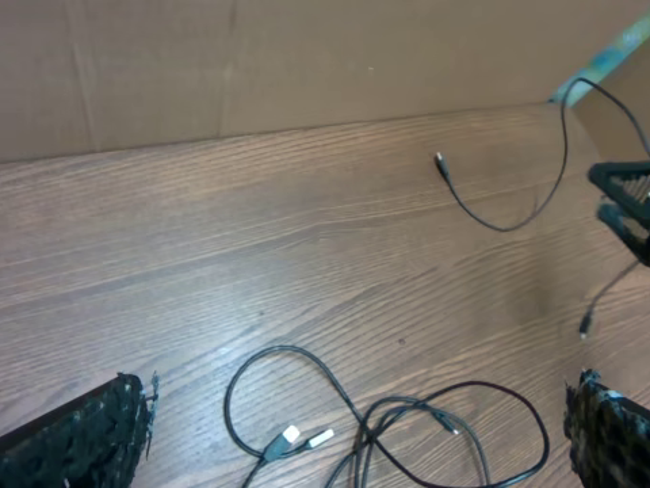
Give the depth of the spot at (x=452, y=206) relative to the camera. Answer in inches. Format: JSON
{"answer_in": 27}
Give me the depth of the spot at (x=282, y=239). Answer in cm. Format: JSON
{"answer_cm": 57}
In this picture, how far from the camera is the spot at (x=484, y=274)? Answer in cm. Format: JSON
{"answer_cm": 64}
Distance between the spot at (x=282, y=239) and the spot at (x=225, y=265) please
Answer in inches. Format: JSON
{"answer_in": 3}
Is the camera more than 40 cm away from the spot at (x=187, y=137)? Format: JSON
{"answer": true}
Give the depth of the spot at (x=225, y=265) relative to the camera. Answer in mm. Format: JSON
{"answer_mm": 532}
